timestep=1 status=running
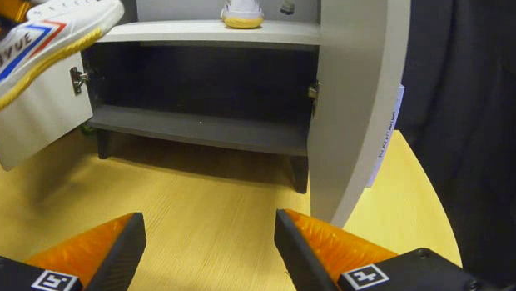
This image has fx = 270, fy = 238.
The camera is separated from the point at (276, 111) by 56.6 centimeters.
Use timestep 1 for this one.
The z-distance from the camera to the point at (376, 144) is 16.9 centimeters.
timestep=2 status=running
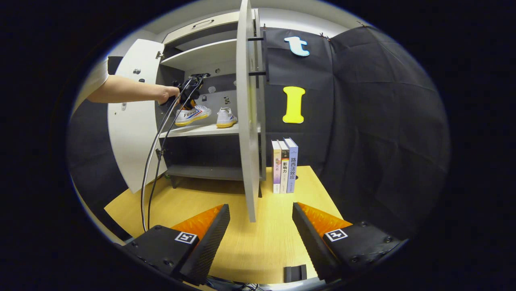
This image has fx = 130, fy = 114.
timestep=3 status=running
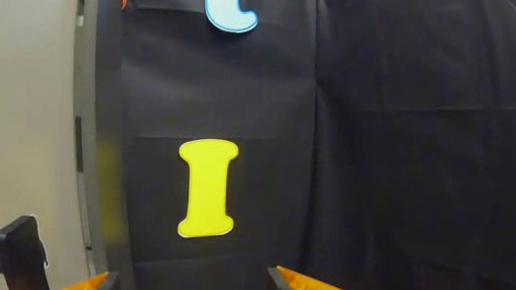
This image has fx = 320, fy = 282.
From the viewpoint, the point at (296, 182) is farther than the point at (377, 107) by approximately 18.3 centimeters.
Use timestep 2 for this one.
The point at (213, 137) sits 76.0 centimeters from the camera.
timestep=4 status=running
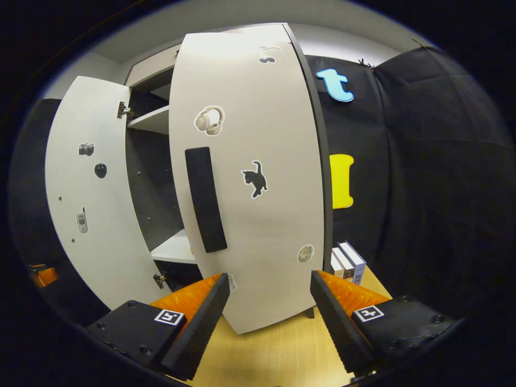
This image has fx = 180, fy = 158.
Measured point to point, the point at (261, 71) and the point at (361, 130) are 71.3 centimeters apart.
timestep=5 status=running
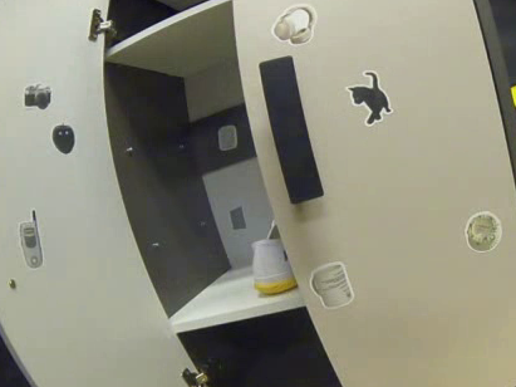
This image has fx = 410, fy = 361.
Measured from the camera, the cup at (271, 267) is 49.7 centimeters away.
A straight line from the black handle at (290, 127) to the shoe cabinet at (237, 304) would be 29.1 centimeters long.
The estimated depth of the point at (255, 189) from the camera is 76.6 centimeters.
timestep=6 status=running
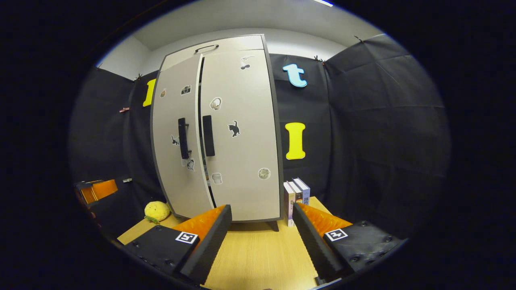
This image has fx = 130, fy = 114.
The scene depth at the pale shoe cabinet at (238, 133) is 39.8 centimeters.
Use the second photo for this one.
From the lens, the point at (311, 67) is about 71.8 centimeters away.
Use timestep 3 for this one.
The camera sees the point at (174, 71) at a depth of 74.2 centimeters.
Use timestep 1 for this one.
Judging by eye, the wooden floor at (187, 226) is 43.2 centimeters from the camera.
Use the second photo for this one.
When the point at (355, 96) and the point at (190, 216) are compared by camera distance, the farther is the point at (355, 96).
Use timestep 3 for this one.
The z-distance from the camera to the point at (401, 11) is 64.2 centimeters.
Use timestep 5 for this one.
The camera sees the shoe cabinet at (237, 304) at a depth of 51.8 centimeters.
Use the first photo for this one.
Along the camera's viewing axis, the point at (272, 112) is 56.5 centimeters out.
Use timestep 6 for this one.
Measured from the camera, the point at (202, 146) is 40.2 centimeters away.
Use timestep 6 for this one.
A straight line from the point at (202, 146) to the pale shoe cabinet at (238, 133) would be 13.5 centimeters long.
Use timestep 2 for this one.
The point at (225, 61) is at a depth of 57.5 centimeters.
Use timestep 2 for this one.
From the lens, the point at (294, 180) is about 54.9 centimeters away.
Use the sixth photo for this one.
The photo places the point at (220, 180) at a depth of 40.9 centimeters.
